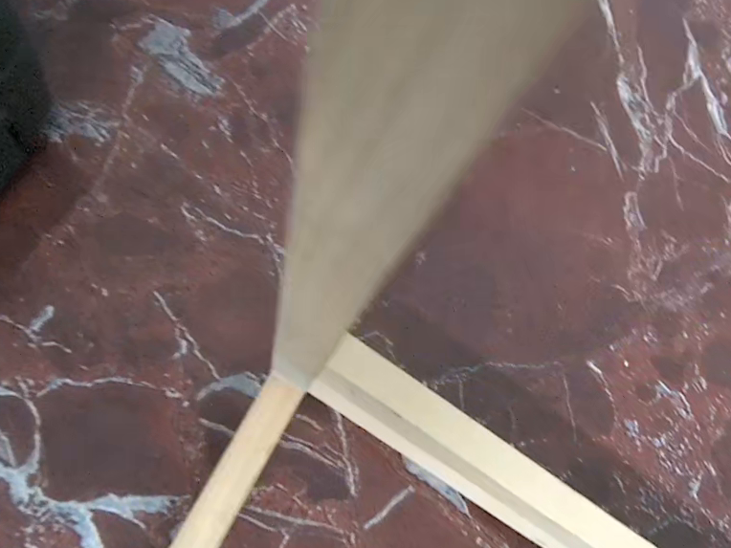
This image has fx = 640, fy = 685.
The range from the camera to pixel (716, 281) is 27.5 centimeters.
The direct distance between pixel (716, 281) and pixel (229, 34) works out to 22.6 centimeters.
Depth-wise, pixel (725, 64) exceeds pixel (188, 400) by 8.4 centimeters.
